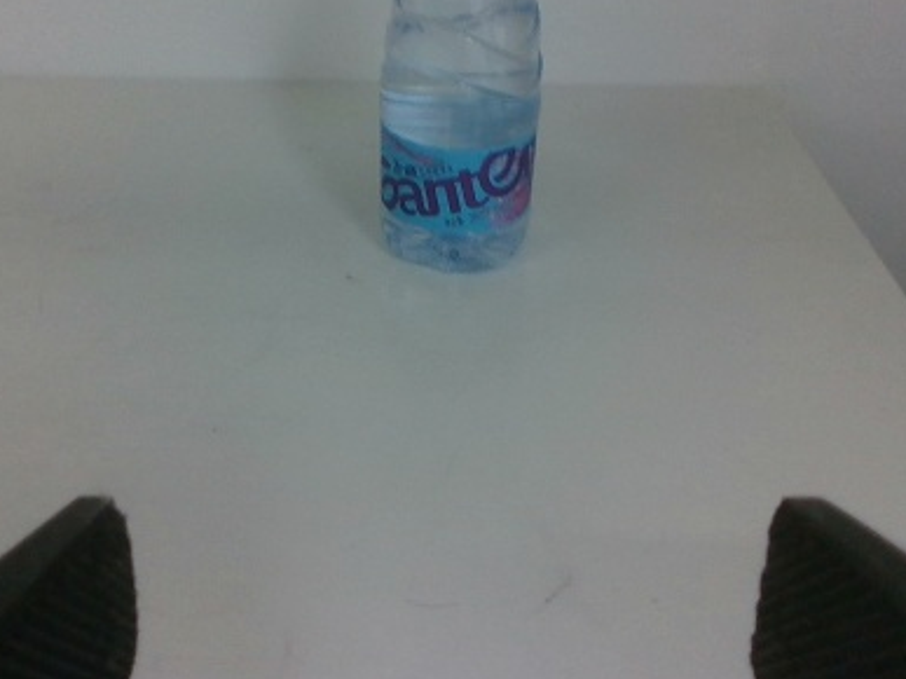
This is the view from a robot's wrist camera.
The separation between the fingertips and the bottle at (460, 73) measures 31 cm.
